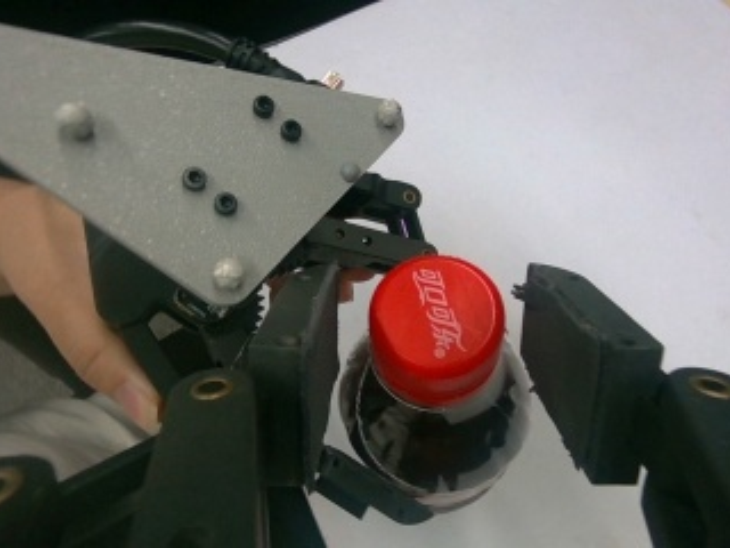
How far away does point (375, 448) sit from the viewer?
145 millimetres

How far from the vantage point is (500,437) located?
0.140 m

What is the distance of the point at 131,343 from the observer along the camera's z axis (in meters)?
0.136

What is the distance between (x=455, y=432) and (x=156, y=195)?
0.311 ft

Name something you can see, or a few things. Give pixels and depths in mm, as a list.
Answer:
- red cap (434, 327): 110 mm

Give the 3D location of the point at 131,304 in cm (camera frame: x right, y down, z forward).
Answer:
(-6.2, 0.8, 13.4)

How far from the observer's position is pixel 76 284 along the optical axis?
158 millimetres

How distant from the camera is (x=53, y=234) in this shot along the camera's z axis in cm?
17.0

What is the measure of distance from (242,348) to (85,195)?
69 mm

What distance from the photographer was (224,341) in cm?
14.6

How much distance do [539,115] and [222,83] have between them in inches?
13.78

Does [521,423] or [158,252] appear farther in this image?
[521,423]

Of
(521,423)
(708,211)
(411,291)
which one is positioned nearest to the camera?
(411,291)

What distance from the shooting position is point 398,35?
459 mm

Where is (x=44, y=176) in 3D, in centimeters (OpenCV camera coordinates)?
(-5.5, -1.7, 8.7)

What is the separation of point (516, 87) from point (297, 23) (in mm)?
225

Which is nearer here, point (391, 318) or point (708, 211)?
point (391, 318)

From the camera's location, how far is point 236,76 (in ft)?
0.333
